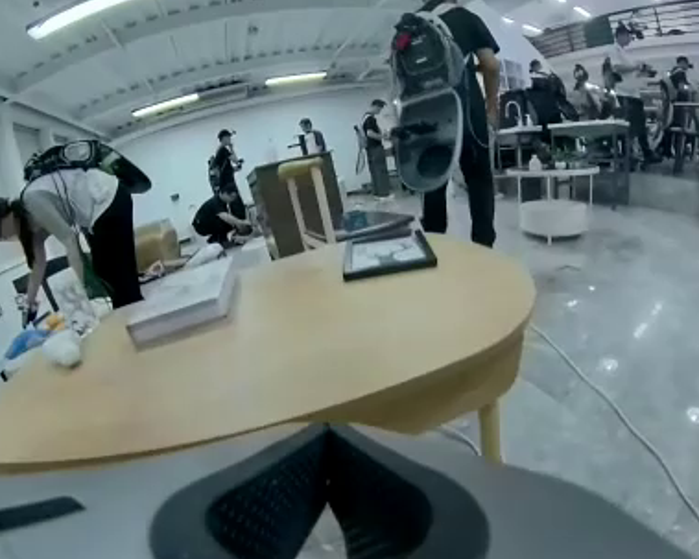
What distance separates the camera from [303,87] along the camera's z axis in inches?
180.41

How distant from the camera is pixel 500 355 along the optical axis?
11.16 inches

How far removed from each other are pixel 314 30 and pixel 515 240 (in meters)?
4.248

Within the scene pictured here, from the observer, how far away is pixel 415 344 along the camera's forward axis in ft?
0.893

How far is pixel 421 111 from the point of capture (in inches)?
44.90

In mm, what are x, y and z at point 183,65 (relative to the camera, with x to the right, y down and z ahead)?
(-2495, -3321, 3272)

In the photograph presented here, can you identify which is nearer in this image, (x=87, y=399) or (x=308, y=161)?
(x=87, y=399)

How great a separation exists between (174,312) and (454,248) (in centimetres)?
49.3

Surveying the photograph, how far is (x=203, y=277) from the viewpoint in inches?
20.45

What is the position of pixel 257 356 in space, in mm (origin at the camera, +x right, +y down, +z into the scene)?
(-104, 88, 300)

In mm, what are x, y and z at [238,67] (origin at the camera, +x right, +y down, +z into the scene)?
(-1766, -3502, 3758)

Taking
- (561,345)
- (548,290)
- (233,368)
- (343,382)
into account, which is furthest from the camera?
(548,290)

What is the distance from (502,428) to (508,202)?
2921mm

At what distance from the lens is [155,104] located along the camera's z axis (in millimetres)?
3665

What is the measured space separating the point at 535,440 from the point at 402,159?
1167mm

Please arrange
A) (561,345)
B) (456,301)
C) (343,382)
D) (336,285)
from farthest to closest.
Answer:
(561,345) > (336,285) > (456,301) > (343,382)

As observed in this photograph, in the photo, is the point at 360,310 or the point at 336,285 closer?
the point at 360,310

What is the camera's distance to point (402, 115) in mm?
1177

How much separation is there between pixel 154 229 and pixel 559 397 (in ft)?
14.859

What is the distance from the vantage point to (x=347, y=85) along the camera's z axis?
476.2cm

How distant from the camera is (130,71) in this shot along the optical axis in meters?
2.747

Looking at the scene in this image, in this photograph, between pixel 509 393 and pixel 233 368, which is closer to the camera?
pixel 233 368

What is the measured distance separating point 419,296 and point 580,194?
335.4cm
